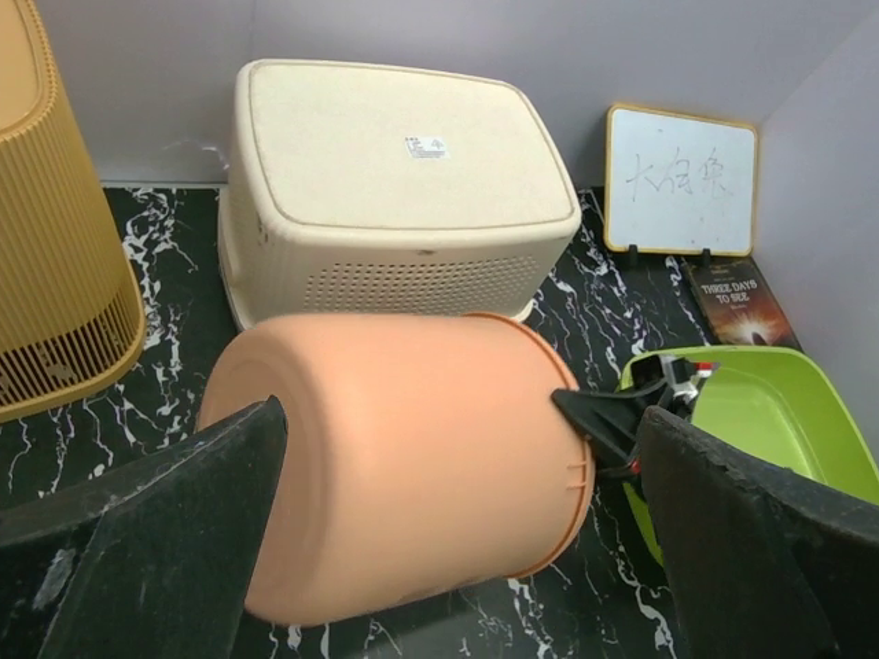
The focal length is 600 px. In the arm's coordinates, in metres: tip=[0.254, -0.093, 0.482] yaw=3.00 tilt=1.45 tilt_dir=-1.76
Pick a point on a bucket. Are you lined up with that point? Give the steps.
Bucket: at (438, 479)
Going straight down, the gripper lands at: (315, 573)
Gap right in the picture ≈ 0.067 m
Gap up in the picture ≈ 0.059 m
Picture right, in the arm's axes = (cos(yaw), sin(yaw)) = (cos(3.00), sin(3.00)) = (-0.990, 0.141)
Picture up, in the arm's axes = (-sin(yaw), cos(yaw)) = (-0.141, -0.990)
Move = gap right × picture right + gap up × picture up = 0.067 × (-0.990, 0.141) + 0.059 × (-0.141, -0.990) = (-0.075, -0.049) m
Target = tip + move = (0.254, -0.093) + (-0.075, -0.049) = (0.179, -0.142) m
Distance to move = √((-0.075)² + (-0.049)²) = 0.090 m
Lined up (within 0.02 m)? 0.090 ≥ 0.02, so no
